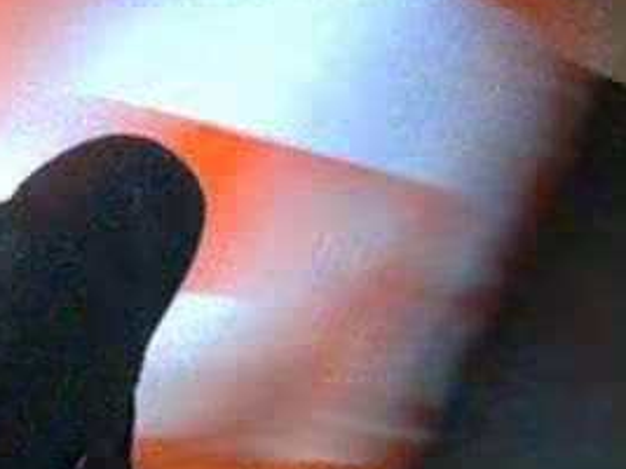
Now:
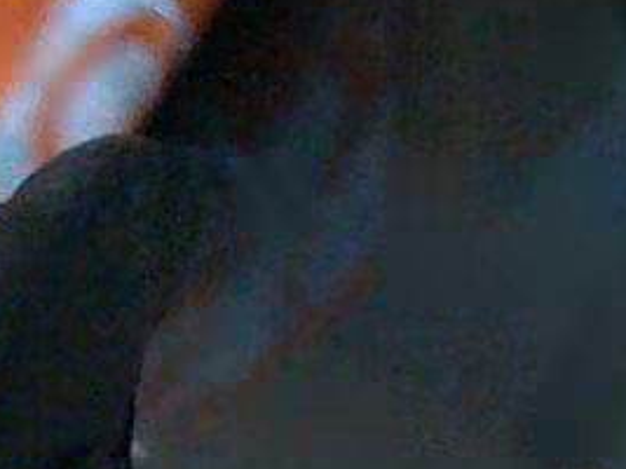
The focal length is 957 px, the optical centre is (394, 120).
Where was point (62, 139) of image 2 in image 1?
[412, 331]
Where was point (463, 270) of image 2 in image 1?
out of view
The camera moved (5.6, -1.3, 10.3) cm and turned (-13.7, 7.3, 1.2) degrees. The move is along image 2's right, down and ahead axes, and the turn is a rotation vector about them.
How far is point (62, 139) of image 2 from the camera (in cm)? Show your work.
Same point in image 1: (412, 331)
Lens distortion: small
Corrected for the turn = (412, 331) rotated by (13.7, -7.3, -1.2) degrees = (292, 100)
Disparity in x = 292 - 62 = 230 px
Pixels from centre = 292 - 394 = -102 px
Depth = (focal length * move right - pixels from centre * move ahead) / disparity = (957 * 5.6 - (-102) * 10.3) / 230 = (5359.2 - (-1050.6)) / 230 = 6409.8 / 230 = 27.9 cm
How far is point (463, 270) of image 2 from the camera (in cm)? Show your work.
Same point in image 1: out of view, so can't triangulate
Depth by eye ≈ 28.7 cm
